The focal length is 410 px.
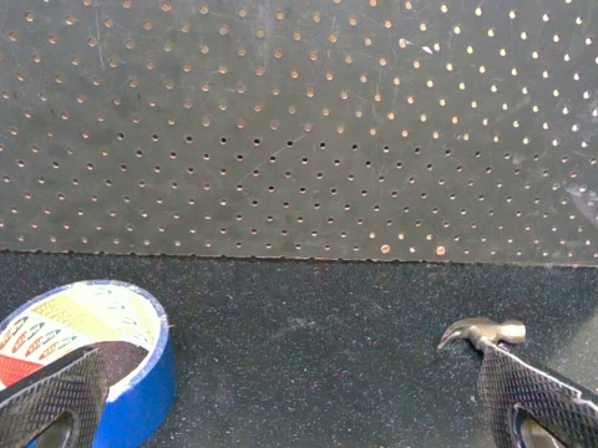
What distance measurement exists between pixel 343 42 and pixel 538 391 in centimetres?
26.2

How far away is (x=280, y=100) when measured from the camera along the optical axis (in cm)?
29.6

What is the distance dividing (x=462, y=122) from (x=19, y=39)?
0.317 meters

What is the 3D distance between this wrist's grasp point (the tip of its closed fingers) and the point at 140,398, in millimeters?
134

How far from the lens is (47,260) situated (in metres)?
0.319

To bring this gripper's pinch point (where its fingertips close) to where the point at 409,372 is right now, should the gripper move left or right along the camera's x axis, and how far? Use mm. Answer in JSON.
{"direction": "right", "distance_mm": 71}

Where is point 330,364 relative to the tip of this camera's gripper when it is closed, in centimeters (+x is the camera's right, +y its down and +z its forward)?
(2.1, 6.1, 16.4)

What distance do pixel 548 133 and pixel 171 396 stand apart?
330 mm

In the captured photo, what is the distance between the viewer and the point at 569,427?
67 mm

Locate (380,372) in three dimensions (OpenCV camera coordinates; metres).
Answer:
(0.052, 0.095, 0.258)

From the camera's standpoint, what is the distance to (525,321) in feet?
1.008

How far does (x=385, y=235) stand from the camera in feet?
1.140

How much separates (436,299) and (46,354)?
268mm

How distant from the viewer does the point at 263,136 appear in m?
0.305

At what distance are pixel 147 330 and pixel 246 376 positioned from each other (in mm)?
66

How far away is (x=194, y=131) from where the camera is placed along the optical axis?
300 millimetres

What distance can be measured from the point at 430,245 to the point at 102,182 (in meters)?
0.273

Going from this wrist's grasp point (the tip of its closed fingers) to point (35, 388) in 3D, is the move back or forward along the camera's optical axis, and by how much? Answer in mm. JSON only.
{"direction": "back", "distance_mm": 25}

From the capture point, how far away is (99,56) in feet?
0.904

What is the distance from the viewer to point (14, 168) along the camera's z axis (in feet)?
0.979

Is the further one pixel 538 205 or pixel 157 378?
pixel 538 205

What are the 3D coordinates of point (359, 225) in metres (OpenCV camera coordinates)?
(0.051, 0.002, 0.342)

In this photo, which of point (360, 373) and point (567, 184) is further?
point (567, 184)

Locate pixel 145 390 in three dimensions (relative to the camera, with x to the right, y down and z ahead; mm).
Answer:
(-75, 81, 195)

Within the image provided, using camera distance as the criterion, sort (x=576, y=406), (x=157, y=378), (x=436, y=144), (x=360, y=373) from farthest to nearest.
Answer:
(x=436, y=144) → (x=360, y=373) → (x=157, y=378) → (x=576, y=406)

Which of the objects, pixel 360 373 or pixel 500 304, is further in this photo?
pixel 500 304

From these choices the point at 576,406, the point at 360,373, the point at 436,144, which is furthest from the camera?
the point at 436,144
